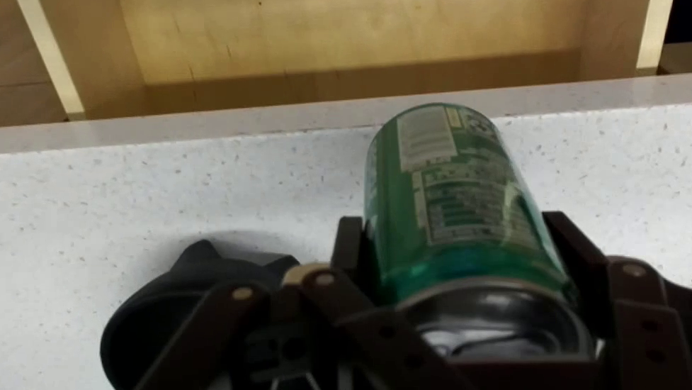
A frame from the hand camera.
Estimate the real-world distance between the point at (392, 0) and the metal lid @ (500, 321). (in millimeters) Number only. 301
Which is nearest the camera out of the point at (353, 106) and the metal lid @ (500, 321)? metal lid @ (500, 321)
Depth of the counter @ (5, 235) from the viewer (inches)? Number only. 12.3
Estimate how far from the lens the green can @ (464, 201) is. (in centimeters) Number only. 14.1
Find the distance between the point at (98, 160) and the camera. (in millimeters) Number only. 279
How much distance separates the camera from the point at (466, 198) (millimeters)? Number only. 141
